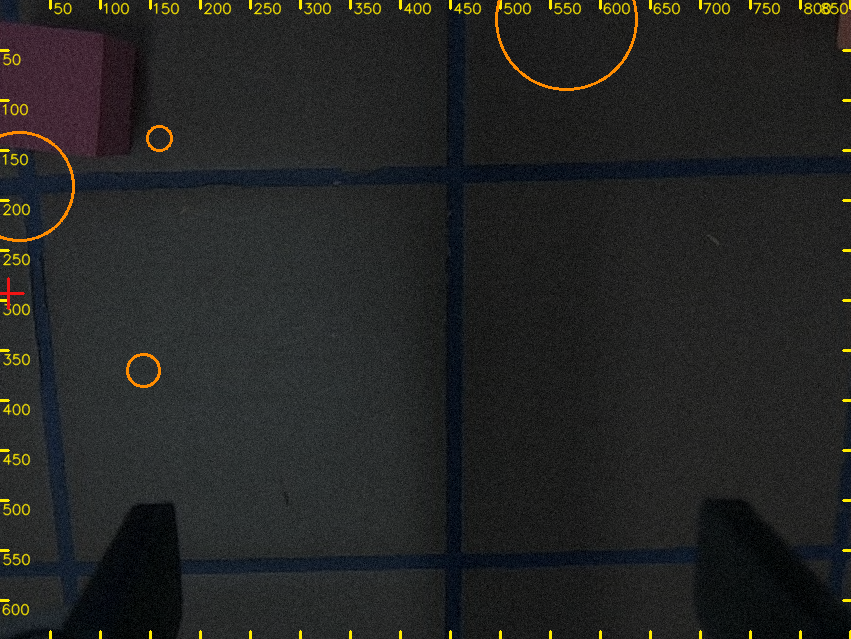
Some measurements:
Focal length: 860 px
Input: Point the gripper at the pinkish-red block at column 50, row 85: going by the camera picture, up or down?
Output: up
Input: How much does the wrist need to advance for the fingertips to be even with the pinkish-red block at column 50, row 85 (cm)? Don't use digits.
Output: twenty-eight centimetres
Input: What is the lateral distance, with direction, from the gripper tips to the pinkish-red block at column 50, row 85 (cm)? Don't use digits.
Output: eighteen centimetres to the left
